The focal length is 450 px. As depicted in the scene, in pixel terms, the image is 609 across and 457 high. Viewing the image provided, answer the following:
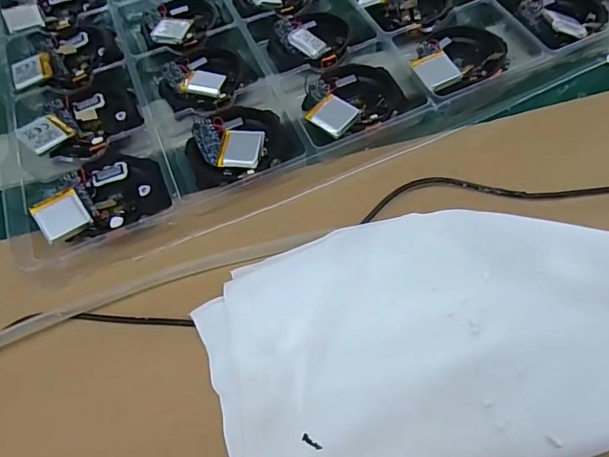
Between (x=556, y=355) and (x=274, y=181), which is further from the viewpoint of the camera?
(x=274, y=181)

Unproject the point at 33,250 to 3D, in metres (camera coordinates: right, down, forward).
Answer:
(-0.126, 0.010, 0.220)

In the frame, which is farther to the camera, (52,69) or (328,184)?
(52,69)

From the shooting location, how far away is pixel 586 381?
175 mm

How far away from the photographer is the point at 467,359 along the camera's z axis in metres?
0.187

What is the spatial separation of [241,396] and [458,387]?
0.088 metres

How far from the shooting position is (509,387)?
0.587 ft

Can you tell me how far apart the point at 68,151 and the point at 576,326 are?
26.8cm

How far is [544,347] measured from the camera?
184mm

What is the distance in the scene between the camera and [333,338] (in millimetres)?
196

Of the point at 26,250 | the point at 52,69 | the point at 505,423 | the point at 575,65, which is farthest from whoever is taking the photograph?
the point at 52,69

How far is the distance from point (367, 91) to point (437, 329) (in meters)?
0.142

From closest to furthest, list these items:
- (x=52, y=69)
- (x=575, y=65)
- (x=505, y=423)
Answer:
(x=505, y=423)
(x=575, y=65)
(x=52, y=69)

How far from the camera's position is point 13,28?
0.311 meters

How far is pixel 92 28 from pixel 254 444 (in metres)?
0.286

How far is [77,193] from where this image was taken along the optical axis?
23.7 centimetres

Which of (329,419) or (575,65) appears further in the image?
(575,65)

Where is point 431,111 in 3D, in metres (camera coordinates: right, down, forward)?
(0.067, -0.062, 0.235)

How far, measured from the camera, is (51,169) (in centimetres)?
26.2

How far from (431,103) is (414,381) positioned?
5.47 inches

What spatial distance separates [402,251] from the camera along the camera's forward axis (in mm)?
208

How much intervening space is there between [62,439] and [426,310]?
204 millimetres

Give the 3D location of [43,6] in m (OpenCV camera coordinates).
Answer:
(-0.185, -0.158, 0.333)
